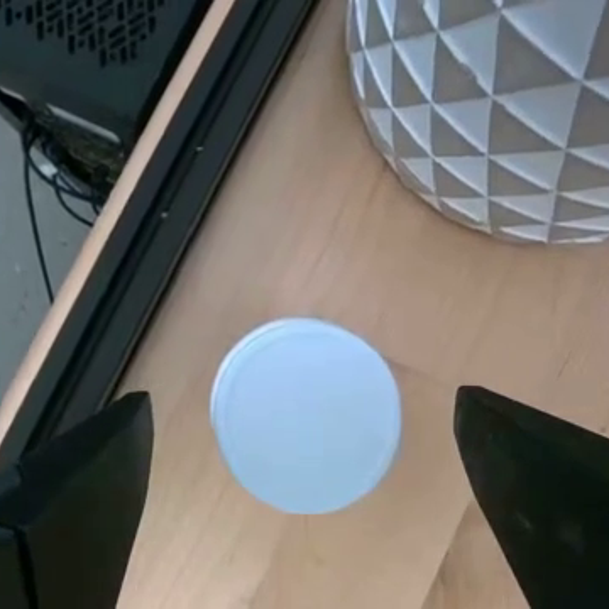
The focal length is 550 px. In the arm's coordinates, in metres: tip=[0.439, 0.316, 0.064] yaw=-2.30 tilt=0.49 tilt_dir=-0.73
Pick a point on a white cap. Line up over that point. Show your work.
White cap: at (303, 391)
Going straight down, the gripper lands at: (300, 405)
Offset right in the image ≈ -0.001 m
Offset up in the image ≈ 0.004 m
Image right, in the arm's axes = (cos(yaw), sin(yaw)) = (cos(-2.30), sin(-2.30)) = (-0.666, -0.746)
Image up, in the arm's axes = (-sin(yaw), cos(yaw)) = (0.746, -0.666)
Move = offset right * image right + offset up * image up = -0.001 * (-0.666, -0.746) + 0.004 * (0.746, -0.666) = (0.004, -0.002) m
Goal = tip + move = (0.439, 0.316) + (0.004, -0.002) = (0.443, 0.314) m
Distance to move = sqrt(0.004^2 + (-0.002)^2) = 0.004 m
Lined up before moving (within 0.02 m)? 0.004 < 0.02, so yes
